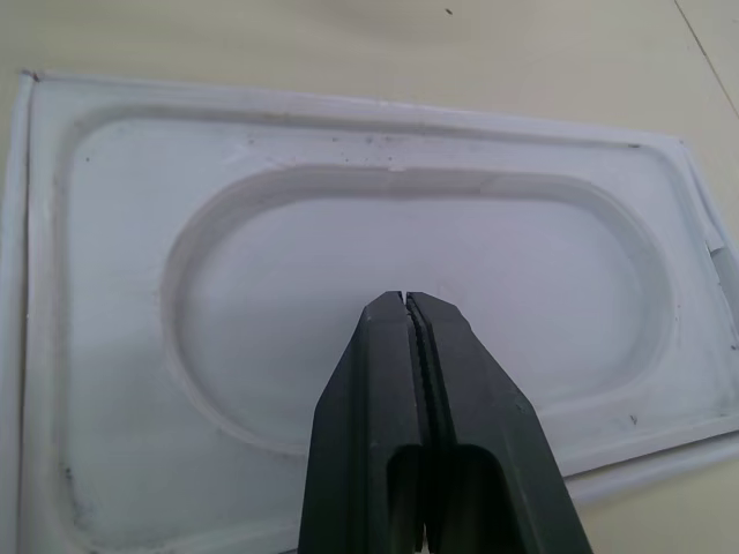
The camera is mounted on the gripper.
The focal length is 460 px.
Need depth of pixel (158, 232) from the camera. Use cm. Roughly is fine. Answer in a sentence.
The camera is separated from pixel (158, 232) by 9 cm.
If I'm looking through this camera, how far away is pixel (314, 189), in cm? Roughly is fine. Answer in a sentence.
In this image, the depth of pixel (314, 189) is roughly 11 cm.
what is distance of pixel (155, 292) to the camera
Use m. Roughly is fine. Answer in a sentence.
Pixel (155, 292) has a depth from the camera of 0.09 m.
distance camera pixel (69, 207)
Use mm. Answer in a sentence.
From the viewpoint of this photo, pixel (69, 207) is 87 mm away.
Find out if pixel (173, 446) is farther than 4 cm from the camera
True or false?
true
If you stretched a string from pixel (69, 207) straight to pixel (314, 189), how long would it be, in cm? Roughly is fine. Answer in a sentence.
Pixel (314, 189) lies at a distance from pixel (69, 207) of about 5 cm.
